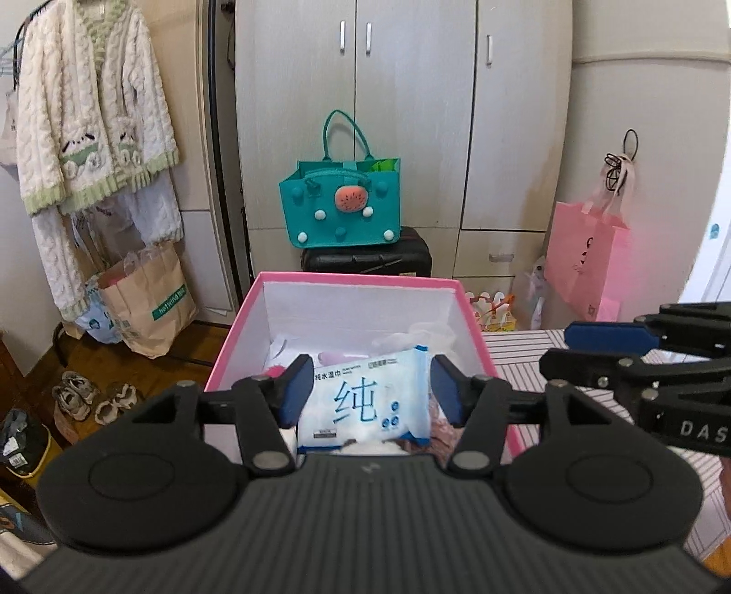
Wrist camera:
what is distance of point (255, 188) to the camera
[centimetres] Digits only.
100.6
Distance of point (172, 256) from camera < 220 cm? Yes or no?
yes
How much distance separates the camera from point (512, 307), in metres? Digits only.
1.243
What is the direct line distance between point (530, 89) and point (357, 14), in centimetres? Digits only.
57.8
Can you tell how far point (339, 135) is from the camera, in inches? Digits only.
36.9
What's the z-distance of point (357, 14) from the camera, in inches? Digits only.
29.2
